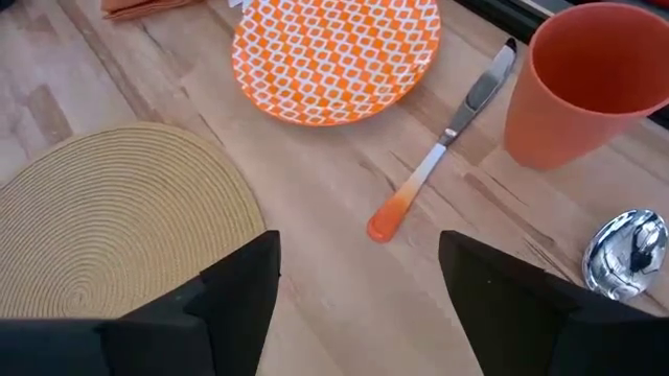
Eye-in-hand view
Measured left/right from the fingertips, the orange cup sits 16.8 cm to the right.
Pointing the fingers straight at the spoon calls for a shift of 18.4 cm to the right and 6.0 cm down.
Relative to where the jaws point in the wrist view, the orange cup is 4.1 cm up.
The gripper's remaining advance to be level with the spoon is 9.7 cm.
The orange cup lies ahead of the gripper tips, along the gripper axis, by 15.2 cm.
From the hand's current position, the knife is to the right.
